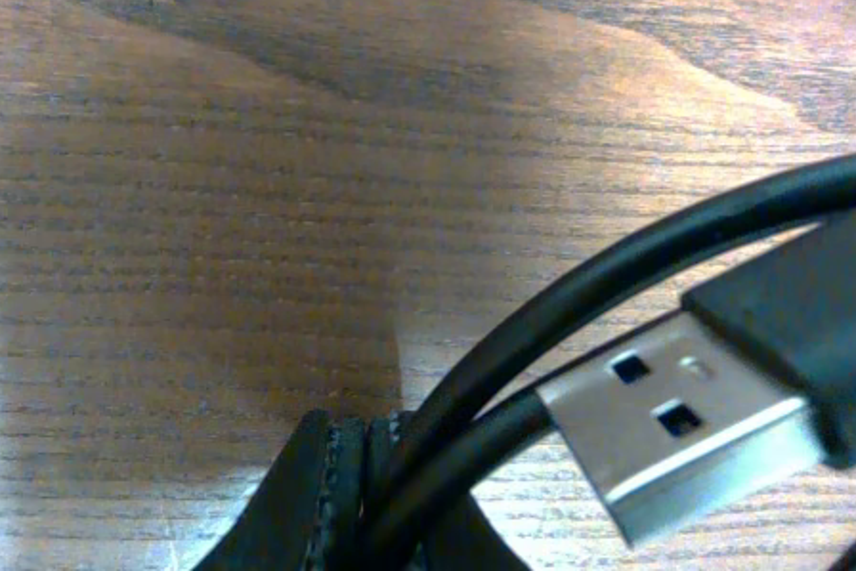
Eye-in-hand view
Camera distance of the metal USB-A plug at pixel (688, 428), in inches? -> 2.3 in.
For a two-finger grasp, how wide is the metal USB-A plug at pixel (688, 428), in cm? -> 1.9 cm.
